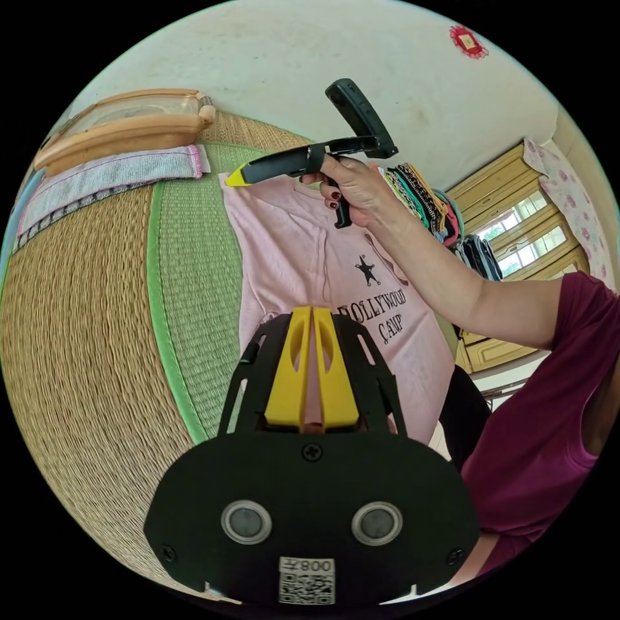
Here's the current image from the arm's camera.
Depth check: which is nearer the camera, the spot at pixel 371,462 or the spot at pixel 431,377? The spot at pixel 371,462
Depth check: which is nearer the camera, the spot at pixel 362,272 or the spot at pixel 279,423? The spot at pixel 279,423
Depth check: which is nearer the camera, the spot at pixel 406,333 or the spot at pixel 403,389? The spot at pixel 403,389
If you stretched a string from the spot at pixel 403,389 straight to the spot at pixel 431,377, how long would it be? 19.5 centimeters
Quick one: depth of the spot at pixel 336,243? 41.3 centimeters
